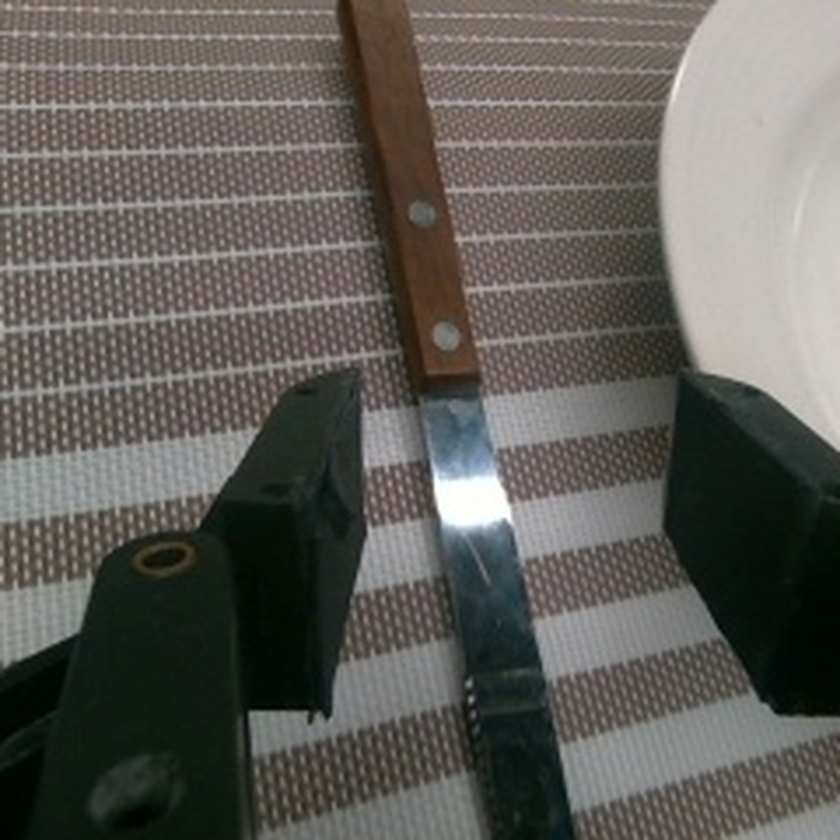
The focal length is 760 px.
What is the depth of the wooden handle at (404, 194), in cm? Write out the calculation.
Physical size ≈ 1.4 cm
Endpoints: (377, 200), (443, 187)
Size in the image = √((443 − 377)² + (200 − 187)²) = 67 px
Depth = focal length × physical size / size in the image = 760 × 1.4 / 67 = 15.9 cm
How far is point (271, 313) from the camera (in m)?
0.154
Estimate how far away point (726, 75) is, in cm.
16.2
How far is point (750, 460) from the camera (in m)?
0.086
